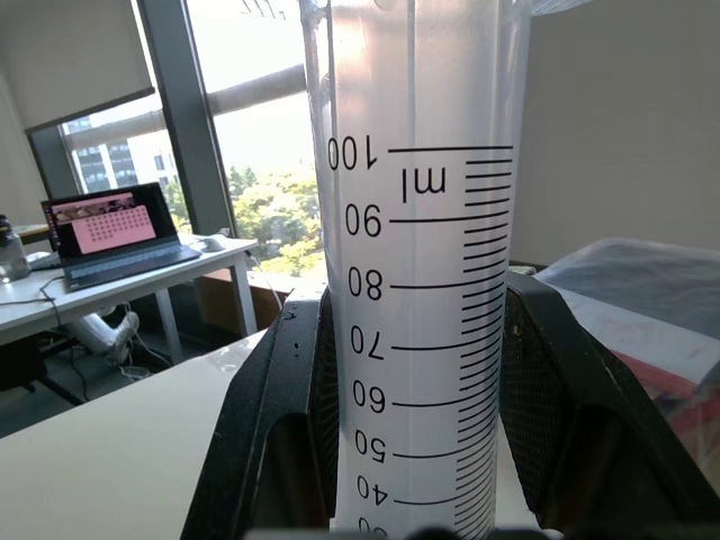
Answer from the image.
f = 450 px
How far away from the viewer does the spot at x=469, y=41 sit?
6.1 centimeters
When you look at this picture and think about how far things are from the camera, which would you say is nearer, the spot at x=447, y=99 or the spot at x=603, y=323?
the spot at x=447, y=99
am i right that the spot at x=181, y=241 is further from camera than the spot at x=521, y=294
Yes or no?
yes
